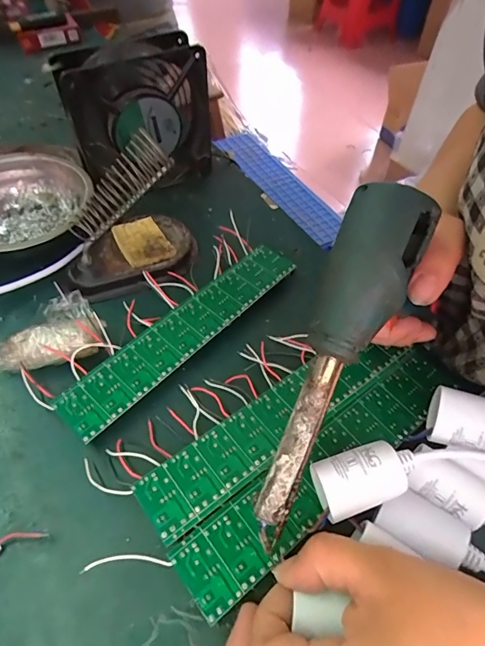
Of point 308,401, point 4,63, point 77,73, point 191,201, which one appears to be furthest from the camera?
point 4,63

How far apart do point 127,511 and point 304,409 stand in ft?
0.39

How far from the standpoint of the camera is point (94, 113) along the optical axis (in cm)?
34.3

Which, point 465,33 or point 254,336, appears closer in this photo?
point 254,336

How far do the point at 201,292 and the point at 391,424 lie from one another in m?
0.16

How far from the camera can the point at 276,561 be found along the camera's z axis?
0.692ft

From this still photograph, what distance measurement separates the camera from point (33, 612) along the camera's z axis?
0.21 meters

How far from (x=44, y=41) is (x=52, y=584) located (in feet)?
2.31

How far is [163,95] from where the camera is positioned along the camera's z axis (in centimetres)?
36.9

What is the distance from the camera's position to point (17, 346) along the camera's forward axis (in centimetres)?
27.6

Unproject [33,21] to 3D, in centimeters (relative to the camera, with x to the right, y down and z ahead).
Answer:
(-29.7, -42.9, 59.3)

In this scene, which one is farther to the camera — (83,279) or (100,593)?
(83,279)

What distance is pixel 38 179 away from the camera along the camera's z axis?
0.40m

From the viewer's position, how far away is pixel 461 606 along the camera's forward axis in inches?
6.21

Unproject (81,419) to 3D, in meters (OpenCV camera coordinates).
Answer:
(-0.098, 0.059, 0.254)

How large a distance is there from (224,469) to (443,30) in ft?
5.20

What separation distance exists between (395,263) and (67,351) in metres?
0.21

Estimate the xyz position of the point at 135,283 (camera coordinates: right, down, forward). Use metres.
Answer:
(-0.085, -0.031, 0.331)

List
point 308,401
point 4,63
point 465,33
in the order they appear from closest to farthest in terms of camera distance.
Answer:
point 308,401
point 4,63
point 465,33

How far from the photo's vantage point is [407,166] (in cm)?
169.9

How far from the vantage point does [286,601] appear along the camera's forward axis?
0.19 m

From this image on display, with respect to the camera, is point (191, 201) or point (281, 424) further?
point (191, 201)

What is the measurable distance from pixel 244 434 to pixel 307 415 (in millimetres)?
65
